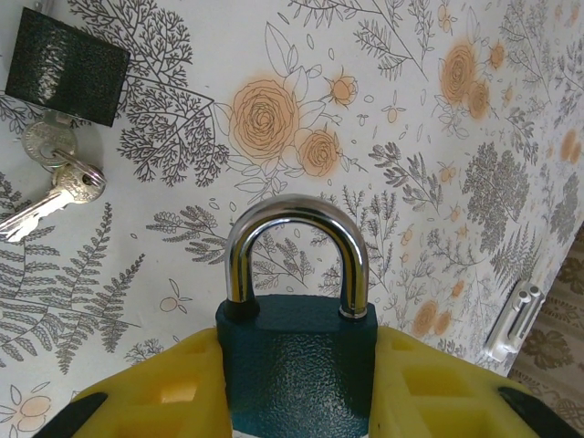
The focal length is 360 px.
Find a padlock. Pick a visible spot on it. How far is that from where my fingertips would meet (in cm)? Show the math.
Where the fingertips would meet: at (301, 349), depth ≈ 9.4 cm
Padlock: at (298, 351), depth ≈ 7.8 cm
Forward = object depth - fingertip depth = 7.8 - 9.4 = -1.6 cm
Right of the fingertips ≈ -0.1 cm
Down from the fingertips ≈ -0.5 cm
Straight-line distance = sqrt(forward^2 + right^2 + down^2) = sqrt((-1.6)^2 + (-0.1)^2 + (-0.5)^2) = 1.7 cm
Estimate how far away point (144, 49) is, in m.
0.140
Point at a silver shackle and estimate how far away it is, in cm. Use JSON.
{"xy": [285, 209], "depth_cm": 7.3}
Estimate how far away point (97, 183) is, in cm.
12.8
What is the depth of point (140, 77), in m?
0.141
